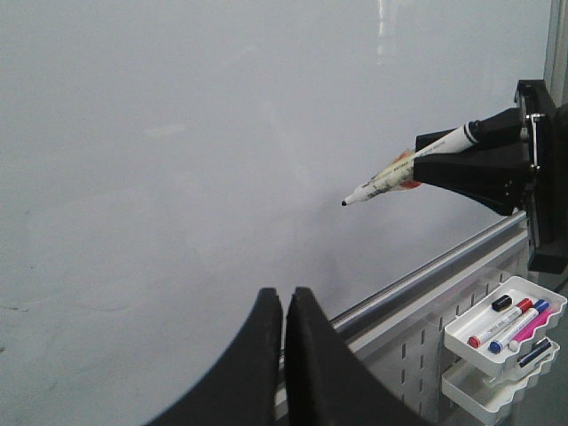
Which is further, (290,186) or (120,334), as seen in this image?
(290,186)

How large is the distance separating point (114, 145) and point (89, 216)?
4.7 centimetres

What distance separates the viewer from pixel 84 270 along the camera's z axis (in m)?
0.286

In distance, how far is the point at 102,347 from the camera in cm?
30.6

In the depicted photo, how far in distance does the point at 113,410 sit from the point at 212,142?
0.688 feet

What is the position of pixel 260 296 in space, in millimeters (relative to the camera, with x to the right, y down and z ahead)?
(-6, 24, 105)

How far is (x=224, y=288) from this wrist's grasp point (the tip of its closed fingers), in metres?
0.251

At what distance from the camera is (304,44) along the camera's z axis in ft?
1.150

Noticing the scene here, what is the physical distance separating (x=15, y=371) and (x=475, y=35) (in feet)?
1.703

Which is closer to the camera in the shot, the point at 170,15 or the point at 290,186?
the point at 170,15

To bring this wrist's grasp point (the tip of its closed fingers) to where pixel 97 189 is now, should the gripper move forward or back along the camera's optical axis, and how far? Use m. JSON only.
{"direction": "forward", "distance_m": 0.163}

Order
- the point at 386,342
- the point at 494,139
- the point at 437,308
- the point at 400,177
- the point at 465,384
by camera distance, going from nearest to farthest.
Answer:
the point at 494,139 → the point at 400,177 → the point at 386,342 → the point at 437,308 → the point at 465,384

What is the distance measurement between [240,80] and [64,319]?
0.663 feet

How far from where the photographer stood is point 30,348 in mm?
278

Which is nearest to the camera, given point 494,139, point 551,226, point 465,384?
point 551,226

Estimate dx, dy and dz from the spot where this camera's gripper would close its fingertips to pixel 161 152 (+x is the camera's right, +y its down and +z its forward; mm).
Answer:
(-83, -62, 183)

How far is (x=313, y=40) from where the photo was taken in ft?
1.162

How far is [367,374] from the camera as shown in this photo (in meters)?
0.075

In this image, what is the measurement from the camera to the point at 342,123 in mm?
396

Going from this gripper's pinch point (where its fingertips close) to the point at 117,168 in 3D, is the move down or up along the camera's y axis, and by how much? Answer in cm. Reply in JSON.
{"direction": "up", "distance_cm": 5.0}

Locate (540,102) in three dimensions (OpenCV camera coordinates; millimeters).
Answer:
(180, -65, 310)

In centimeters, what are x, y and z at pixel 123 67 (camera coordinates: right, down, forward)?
(-9.9, -7.9, 27.2)

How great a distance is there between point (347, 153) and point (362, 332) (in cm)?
22.4

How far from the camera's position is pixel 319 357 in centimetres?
8.0

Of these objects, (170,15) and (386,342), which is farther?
(386,342)

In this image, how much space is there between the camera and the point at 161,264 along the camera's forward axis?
1.047 feet

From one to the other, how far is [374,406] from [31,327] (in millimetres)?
275
